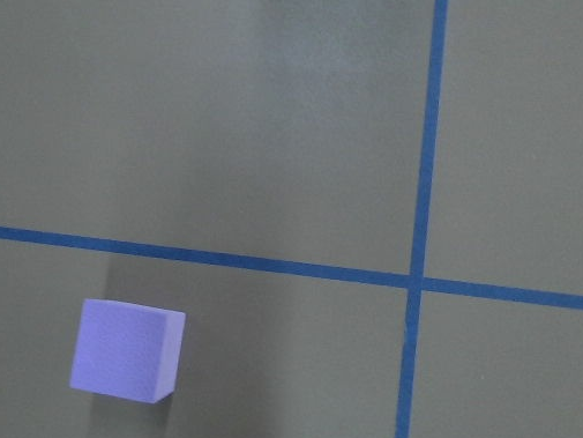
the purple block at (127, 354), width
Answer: Roughly 0.077 m
